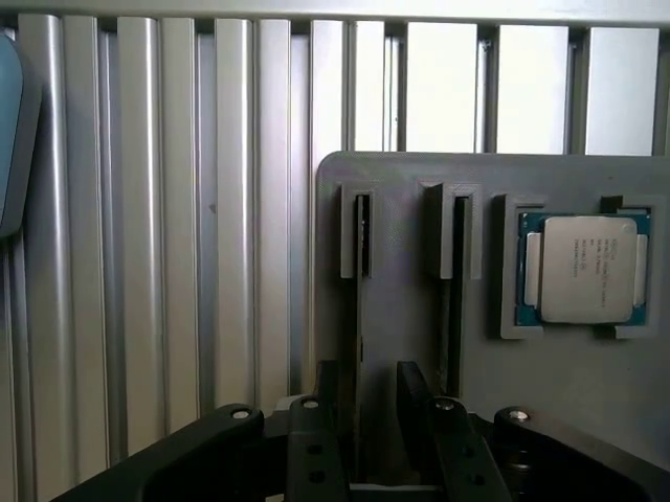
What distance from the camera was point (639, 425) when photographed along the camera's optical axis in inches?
7.04

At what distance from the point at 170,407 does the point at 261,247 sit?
82 mm

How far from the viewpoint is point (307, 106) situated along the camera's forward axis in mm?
179

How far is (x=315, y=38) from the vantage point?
175mm

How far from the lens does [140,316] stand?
7.05 inches

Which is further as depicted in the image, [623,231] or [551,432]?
[623,231]

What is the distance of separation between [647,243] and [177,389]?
206mm

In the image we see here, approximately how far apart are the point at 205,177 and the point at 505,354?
15.0cm

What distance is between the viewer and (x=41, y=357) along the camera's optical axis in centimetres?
17.8

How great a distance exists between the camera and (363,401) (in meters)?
0.176

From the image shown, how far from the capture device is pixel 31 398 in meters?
0.180

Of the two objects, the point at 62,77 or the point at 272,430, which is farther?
the point at 62,77

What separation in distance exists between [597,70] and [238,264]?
0.178 meters

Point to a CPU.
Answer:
[586, 268]

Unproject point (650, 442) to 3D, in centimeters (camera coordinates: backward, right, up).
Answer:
(-17.9, 13.9, -8.2)

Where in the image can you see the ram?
[361,303]

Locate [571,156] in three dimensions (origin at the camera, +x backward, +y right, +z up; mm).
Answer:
(-173, 100, 42)

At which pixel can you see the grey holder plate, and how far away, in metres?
[544,397], 0.177 metres

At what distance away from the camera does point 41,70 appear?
171 mm
